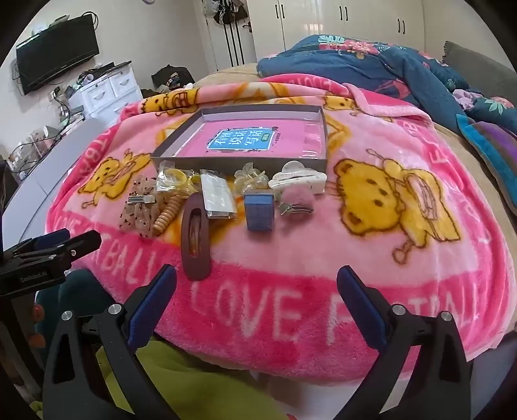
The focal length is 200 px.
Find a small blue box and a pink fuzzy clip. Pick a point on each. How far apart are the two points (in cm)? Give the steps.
Small blue box: at (259, 210), depth ~ 20.8 cm
Pink fuzzy clip: at (297, 202), depth ~ 21.6 cm
Offset in the image plane ~ 4.3 cm
Depth offset = 21.6 - 20.8 = 0.8 cm
Total distance = sqrt(offset in the image plane**2 + depth offset**2) = sqrt(4.3**2 + 0.8**2) = 4.4 cm
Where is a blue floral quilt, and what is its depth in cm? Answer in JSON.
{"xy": [355, 61], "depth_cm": 44.5}
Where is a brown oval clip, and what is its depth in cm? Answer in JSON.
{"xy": [195, 239], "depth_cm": 21.7}
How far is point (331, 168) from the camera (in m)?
0.30
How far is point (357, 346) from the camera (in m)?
0.14
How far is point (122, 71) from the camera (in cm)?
100.0
